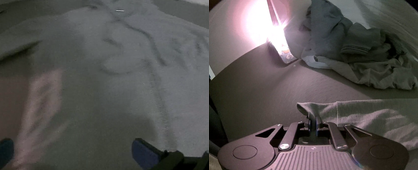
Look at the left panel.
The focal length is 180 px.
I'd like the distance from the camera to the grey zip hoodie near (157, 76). Roughly 27.6 centimeters
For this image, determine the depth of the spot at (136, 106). Roughly 23.0 centimeters
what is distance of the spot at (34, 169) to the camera Roughly 16.2 centimeters
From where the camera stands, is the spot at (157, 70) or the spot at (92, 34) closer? The spot at (157, 70)
